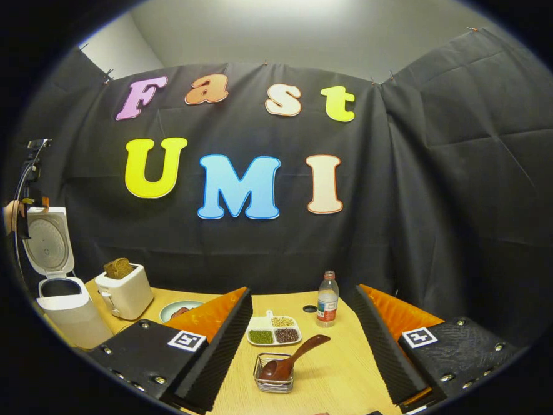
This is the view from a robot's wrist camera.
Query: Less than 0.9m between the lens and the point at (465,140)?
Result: Yes.
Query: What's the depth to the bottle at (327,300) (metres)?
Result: 0.491m.
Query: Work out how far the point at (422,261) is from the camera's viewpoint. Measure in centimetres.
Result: 60.0cm.
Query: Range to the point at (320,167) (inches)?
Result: 34.9in.
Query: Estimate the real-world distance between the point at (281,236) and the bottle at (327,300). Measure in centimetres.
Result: 41.6cm.
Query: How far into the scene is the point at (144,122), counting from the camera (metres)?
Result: 0.768m.
